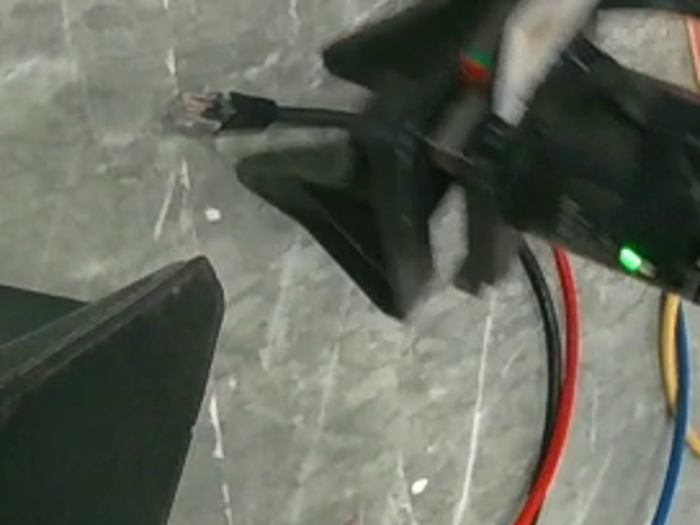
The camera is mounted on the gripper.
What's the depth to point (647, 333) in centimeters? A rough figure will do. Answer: 51 centimetres
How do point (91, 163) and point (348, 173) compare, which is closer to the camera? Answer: Point (348, 173)
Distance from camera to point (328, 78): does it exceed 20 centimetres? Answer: Yes
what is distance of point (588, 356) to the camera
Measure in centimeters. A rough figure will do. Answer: 49 centimetres
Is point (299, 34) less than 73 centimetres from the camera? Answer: Yes
